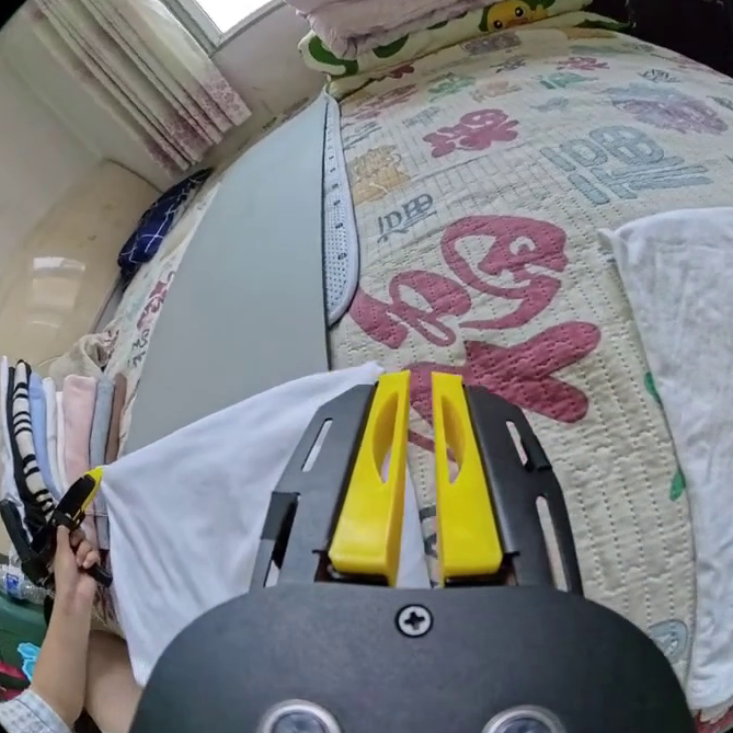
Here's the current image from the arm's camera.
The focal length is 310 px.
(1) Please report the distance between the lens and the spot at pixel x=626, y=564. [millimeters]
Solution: About 136 millimeters
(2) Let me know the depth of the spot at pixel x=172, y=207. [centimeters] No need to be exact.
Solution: About 158 centimeters
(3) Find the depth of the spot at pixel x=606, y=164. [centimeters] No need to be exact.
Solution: About 28 centimeters
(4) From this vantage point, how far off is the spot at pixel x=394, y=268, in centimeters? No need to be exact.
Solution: About 38 centimeters
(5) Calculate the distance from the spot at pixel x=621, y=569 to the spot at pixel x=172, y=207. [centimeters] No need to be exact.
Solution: About 229 centimeters
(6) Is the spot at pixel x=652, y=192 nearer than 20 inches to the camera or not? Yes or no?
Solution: Yes
